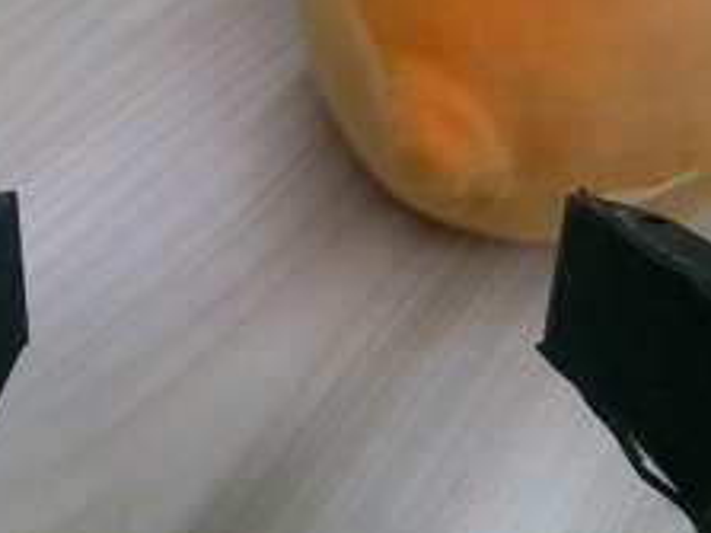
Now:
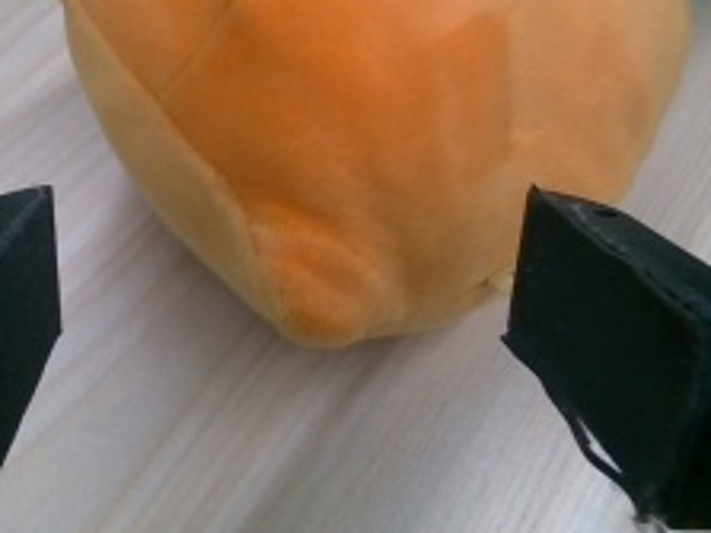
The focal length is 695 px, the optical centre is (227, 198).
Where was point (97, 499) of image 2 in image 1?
[245, 433]
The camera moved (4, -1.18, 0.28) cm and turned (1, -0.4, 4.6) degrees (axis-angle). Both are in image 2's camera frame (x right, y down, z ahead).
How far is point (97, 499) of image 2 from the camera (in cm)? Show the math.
In image 1: (245, 433)
Lens distortion: small
Corrected for the turn = (245, 433) rotated by (-1, 0.4, -4.6) degrees = (269, 444)
Disparity in x = 269 - 97 = 172 px
Pixels from centre = 269 - 227 = 42 px
Depth = (focal length * move right - pixels from centre * move ahead) / disparity = (695 * 4 - 42 * 0.28) / 172 = (2780 - 11.76) / 172 = 2768.24 / 172 = 16.1 cm
